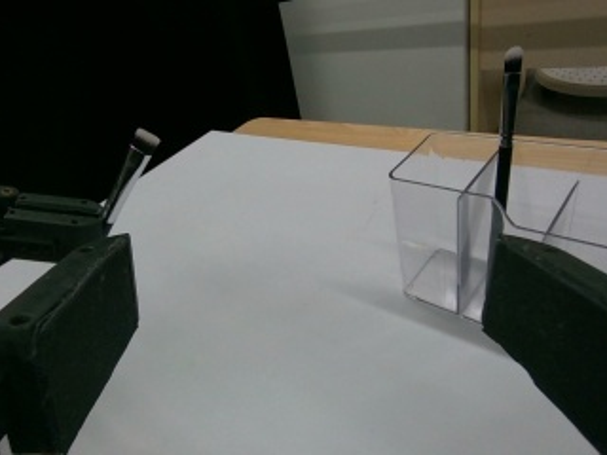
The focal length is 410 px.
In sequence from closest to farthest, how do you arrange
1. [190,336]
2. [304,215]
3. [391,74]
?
[190,336], [304,215], [391,74]

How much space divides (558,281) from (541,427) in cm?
17.9

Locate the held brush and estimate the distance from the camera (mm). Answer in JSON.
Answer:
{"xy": [129, 173], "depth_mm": 178}

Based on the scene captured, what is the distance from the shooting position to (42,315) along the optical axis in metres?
0.059

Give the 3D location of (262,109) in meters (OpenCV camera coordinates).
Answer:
(-0.167, -0.477, 1.650)

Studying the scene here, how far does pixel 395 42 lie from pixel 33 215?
1.498 metres

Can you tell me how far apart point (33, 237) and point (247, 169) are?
364mm

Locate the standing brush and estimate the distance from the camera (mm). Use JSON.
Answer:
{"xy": [505, 122], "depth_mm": 241}

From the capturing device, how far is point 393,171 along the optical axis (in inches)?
9.81

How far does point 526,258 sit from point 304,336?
22.1 cm

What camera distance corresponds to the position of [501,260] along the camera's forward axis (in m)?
0.095

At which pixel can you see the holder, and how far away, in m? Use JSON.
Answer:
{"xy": [441, 236], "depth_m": 0.248}

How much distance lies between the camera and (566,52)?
1228mm

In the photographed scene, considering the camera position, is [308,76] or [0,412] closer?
[0,412]

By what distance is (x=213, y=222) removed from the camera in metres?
0.439

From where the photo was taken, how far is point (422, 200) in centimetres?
24.0

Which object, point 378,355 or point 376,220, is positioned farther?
point 376,220

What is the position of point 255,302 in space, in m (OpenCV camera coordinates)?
(-0.039, 0.060, 0.330)

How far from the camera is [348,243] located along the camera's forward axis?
364 millimetres

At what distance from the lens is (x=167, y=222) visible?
1.510 ft
